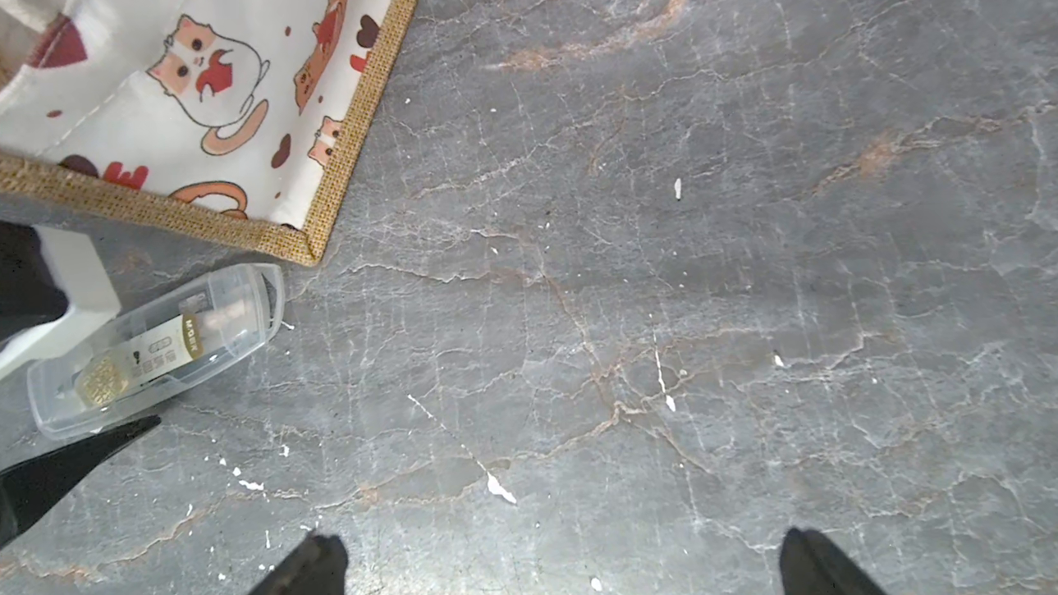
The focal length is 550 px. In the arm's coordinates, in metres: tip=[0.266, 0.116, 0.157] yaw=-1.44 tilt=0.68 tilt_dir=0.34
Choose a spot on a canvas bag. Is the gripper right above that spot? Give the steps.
Canvas bag: pixel (183, 110)
Spot straight below the gripper: (624, 445)
Error right in the image ≈ -0.143 m
Error up in the image ≈ 0.111 m
Image right, in the arm's axes = (cos(yaw), sin(yaw)) = (cos(-1.44), sin(-1.44)) = (0.130, -0.991)
Image up, in the arm's axes = (-sin(yaw), cos(yaw)) = (0.991, 0.130)
Move = error right × image right + error up × image up = -0.143 × (0.130, -0.991) + 0.111 × (0.991, 0.130) = (0.091, 0.156) m
Goal = tip + move = (0.266, 0.116) + (0.091, 0.156) = (0.357, 0.272) m
Length of the move = √(0.091² + 0.156²) = 0.181 m
Lined up (within 0.02 m)? 0.181 ≥ 0.02, so no
